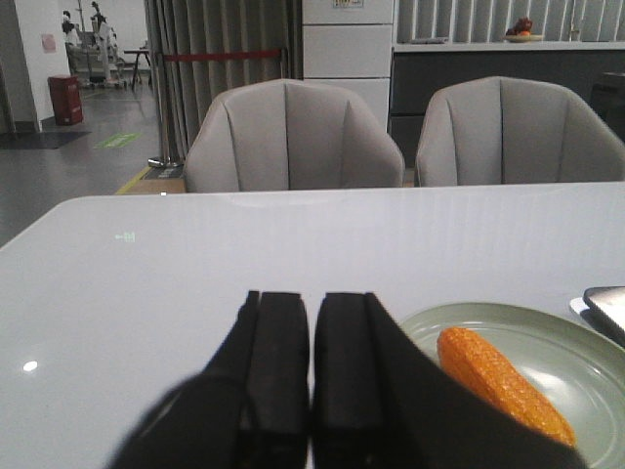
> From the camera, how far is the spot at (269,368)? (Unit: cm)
About 8.5 cm.
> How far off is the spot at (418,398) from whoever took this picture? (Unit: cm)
About 7.3 cm.
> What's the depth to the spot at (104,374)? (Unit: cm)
About 40.8 cm.
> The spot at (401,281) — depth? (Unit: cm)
About 55.2 cm.
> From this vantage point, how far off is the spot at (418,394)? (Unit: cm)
About 7.4 cm.
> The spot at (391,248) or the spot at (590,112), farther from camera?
The spot at (590,112).
